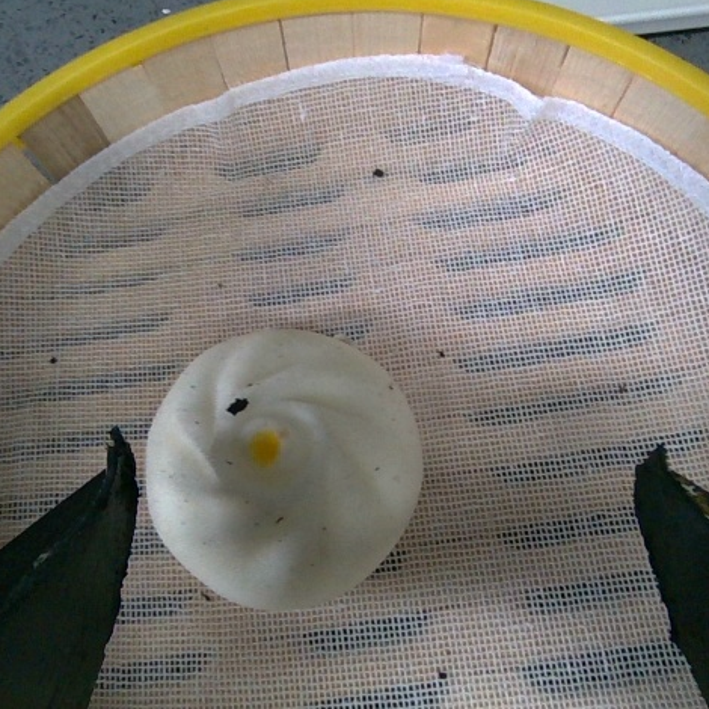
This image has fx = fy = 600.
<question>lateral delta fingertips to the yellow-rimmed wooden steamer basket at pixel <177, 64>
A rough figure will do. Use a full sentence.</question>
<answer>Laterally, the yellow-rimmed wooden steamer basket at pixel <177, 64> lies away from the gripper tips by 46 millimeters left.</answer>
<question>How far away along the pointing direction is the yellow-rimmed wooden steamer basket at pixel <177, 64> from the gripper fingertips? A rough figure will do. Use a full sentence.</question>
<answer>The axial distance from the jaws to the yellow-rimmed wooden steamer basket at pixel <177, 64> is 88 millimeters.</answer>
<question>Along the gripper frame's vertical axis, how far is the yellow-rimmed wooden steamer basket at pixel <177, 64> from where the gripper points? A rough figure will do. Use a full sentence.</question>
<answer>In gripper coordinates, the vertical delta from the gripper's pointing axis to the yellow-rimmed wooden steamer basket at pixel <177, 64> is 58 millimeters up.</answer>
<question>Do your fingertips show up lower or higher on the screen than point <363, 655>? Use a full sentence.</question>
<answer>The fingertips are higher in the photo.</answer>
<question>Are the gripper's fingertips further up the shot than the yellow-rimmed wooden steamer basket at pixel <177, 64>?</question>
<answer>No.</answer>
